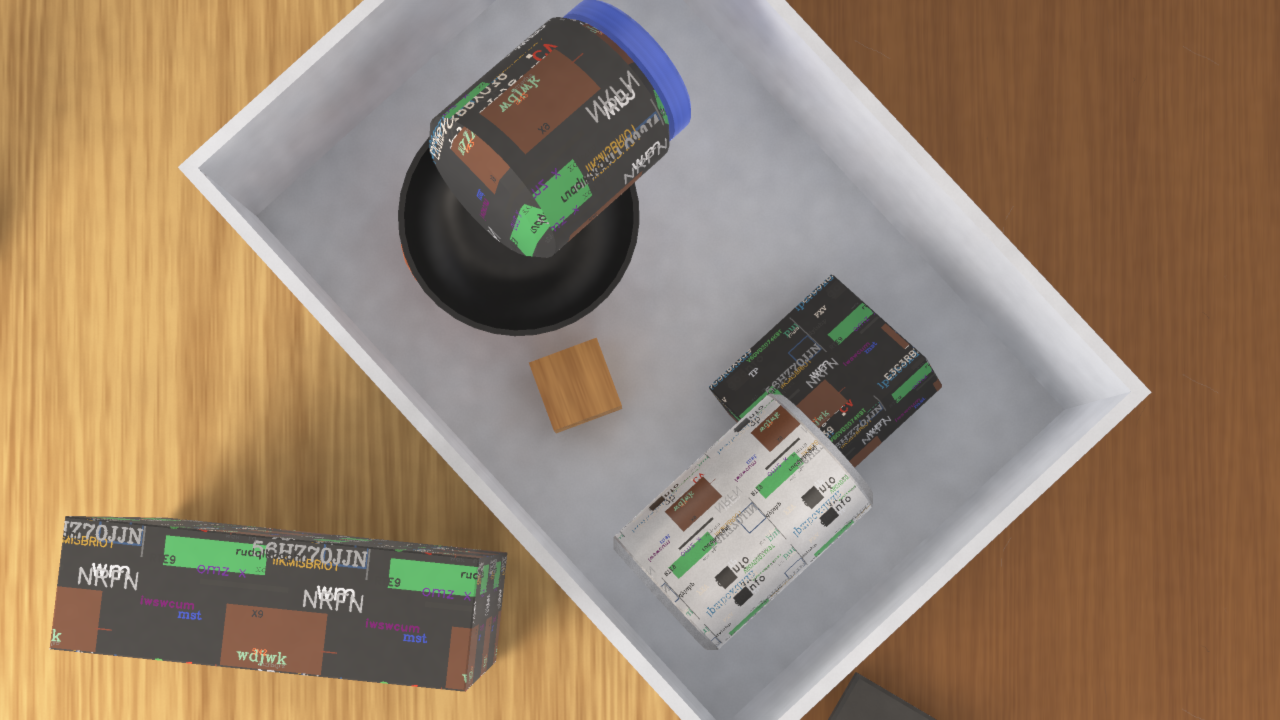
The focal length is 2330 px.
Looking through the camera, the can at <744, 521> is about 109.0 cm away.
By my estimate, the box at <278, 600> is 100.8 cm from the camera.
The camera sees the jar at <560, 127> at a depth of 104.5 cm.
The distance from the camera to the spot at pixel <845, 356> is 118.9 cm.
